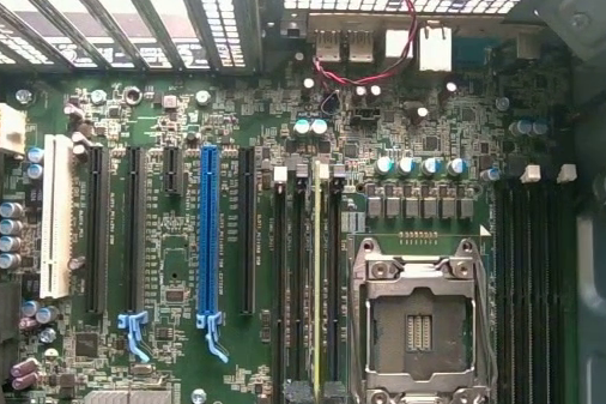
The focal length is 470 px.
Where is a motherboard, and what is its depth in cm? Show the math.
Location: (236, 252)
Edge pixels: (12, 278), (573, 263)
Span in the image = sqrt((573 - 12)^2 + (278 - 263)^2) = 561 px
Actual span ≈ 31.4 cm
Distance from the camera = focal length * actual span / span in the image = 470 * 31.4 / 561 = 26.3 cm
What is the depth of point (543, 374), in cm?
26.1
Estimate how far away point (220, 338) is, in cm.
26.0
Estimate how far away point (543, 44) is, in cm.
26.1
